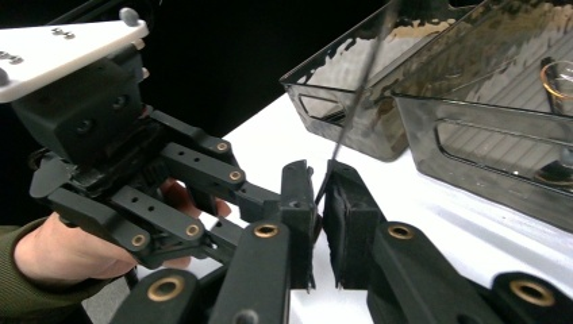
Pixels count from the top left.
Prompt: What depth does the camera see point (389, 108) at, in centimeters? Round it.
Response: approx. 24 cm

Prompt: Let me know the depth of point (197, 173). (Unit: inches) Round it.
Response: approx. 6 in

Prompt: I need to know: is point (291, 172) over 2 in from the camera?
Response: yes

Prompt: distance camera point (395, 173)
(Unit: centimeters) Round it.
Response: approx. 25 cm

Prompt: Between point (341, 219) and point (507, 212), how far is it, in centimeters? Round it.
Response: approx. 16 cm

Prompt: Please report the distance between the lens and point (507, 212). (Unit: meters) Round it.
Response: approx. 0.18 m

